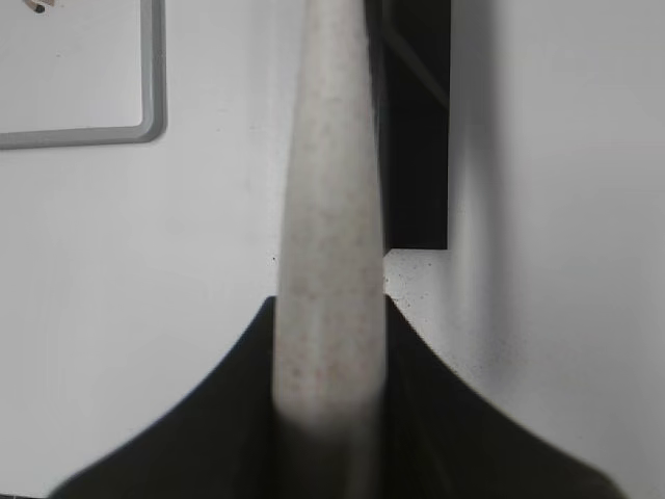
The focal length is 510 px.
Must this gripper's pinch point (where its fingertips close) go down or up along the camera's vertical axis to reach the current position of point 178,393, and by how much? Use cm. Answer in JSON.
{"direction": "down", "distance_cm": 7.0}

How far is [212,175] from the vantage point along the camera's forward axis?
0.974ft

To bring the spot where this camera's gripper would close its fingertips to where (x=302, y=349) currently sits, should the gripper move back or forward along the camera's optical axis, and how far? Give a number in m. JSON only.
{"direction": "back", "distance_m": 0.045}

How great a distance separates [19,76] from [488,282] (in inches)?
11.86

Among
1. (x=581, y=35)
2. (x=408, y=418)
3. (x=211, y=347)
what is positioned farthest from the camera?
(x=211, y=347)

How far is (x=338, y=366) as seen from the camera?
76 millimetres

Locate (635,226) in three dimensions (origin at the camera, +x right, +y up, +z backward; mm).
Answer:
(151, 2, -259)

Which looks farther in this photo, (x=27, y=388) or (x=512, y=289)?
(x=27, y=388)

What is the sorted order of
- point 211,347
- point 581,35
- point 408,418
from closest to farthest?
point 408,418
point 581,35
point 211,347

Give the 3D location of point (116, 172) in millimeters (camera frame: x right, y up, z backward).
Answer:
(-130, 35, -306)

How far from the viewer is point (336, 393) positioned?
7.5cm

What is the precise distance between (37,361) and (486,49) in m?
0.319

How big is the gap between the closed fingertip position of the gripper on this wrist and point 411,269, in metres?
0.163

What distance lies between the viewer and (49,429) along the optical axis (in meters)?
0.316

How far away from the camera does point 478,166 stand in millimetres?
271

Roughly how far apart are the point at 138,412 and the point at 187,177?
0.143 m

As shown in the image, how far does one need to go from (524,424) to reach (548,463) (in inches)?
9.25

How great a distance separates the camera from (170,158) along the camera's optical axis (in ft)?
0.987

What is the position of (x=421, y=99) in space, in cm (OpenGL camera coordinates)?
(4.2, 6.4, -24.8)

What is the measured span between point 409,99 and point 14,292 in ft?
0.872

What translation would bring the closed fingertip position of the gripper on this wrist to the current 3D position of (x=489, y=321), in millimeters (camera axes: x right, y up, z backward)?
(84, -23, -151)

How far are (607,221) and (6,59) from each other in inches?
14.02

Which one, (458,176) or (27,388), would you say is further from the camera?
(27,388)

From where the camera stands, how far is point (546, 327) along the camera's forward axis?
0.877 feet

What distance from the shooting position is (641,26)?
0.257 m

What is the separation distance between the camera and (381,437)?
0.084m
